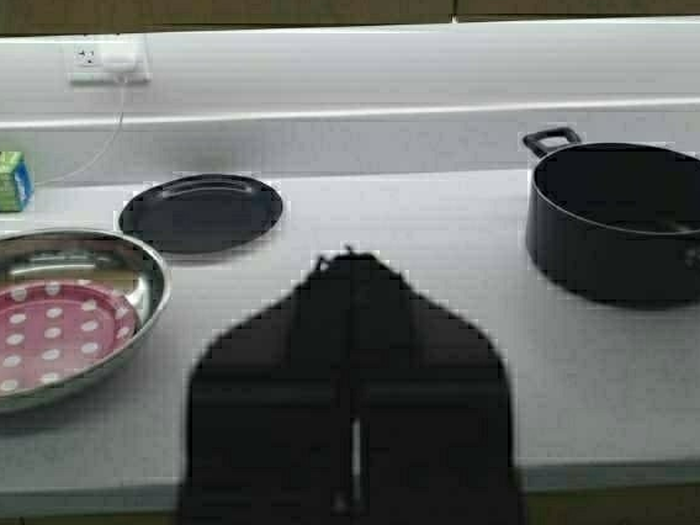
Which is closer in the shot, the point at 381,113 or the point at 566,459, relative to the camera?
the point at 566,459

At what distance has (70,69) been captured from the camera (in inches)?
37.58

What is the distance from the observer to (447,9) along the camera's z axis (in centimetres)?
57.2

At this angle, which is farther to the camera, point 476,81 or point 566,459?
point 476,81

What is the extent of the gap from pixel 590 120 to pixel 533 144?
0.11 metres

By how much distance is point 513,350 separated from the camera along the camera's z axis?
2.273 feet

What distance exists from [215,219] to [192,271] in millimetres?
101

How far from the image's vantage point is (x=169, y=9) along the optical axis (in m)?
0.59

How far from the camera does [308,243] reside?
0.85 metres

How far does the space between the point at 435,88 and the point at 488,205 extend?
154 mm

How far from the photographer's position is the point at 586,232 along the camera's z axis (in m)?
0.72

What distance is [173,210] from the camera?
91.5 cm

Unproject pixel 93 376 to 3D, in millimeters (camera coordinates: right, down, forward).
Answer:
(-200, 89, 637)

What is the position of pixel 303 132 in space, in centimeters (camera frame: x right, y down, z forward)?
(-5.6, -15.9, 97.5)

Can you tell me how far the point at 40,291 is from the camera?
2.521ft

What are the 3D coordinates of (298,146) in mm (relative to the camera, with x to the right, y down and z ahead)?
(-63, -143, 984)

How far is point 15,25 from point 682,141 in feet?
2.43

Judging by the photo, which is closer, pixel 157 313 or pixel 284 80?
pixel 157 313

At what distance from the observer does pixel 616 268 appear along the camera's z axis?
0.72 meters

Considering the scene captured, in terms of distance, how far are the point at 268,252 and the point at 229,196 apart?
0.13 metres

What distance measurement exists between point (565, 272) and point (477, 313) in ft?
0.31
